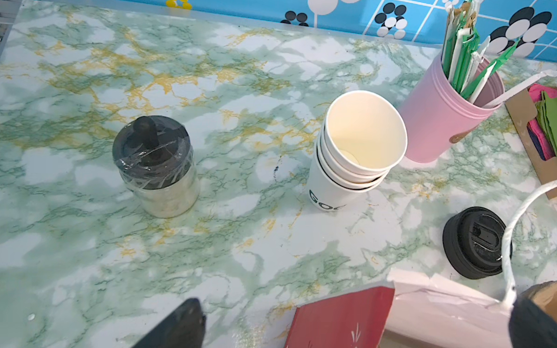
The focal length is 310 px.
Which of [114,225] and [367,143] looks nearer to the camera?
[367,143]

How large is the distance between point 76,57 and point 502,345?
566 mm

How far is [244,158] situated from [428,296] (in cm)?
32.6

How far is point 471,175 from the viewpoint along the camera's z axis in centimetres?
48.7

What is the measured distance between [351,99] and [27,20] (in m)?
0.450

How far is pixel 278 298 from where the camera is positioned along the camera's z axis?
0.393m

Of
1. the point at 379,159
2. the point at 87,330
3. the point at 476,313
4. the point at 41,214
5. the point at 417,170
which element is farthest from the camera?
the point at 417,170

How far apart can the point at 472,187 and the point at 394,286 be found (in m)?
0.429

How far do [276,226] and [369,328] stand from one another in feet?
0.902

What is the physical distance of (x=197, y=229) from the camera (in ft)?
1.353

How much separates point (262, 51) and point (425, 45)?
34.7 cm

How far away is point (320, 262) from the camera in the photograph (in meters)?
0.411

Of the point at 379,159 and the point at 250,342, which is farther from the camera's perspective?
the point at 250,342

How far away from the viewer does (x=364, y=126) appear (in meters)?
0.343

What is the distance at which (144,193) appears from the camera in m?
0.343

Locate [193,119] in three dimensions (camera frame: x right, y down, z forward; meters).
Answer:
(-0.110, -0.073, 0.464)

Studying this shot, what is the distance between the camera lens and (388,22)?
1.888 ft

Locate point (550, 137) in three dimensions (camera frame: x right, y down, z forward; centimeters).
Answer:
(50.5, -5.9, 48.2)

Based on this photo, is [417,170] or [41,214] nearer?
[41,214]

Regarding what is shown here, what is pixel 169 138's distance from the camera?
1.075 feet

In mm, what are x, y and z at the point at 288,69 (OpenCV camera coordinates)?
(19, -164, 517)

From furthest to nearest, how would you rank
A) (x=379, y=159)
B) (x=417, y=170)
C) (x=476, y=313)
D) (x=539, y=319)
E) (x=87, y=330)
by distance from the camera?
1. (x=417, y=170)
2. (x=87, y=330)
3. (x=379, y=159)
4. (x=476, y=313)
5. (x=539, y=319)

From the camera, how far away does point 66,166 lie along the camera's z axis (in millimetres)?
423
